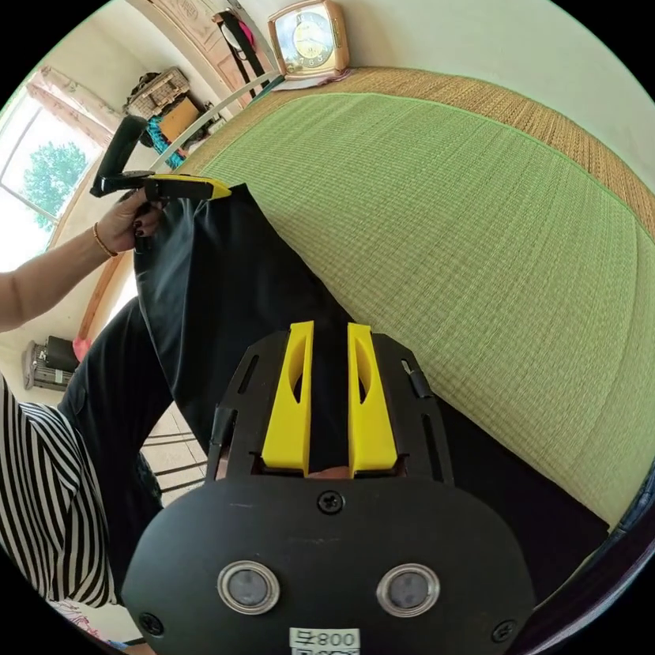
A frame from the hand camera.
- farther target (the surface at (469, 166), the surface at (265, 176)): The surface at (265, 176).
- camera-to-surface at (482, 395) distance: 16.3 centimeters.
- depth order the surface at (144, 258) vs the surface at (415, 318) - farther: The surface at (144, 258).
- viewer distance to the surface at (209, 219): 30.2 centimeters.
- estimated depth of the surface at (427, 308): 20.3 centimeters.
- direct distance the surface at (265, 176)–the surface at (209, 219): 14.9 centimeters.
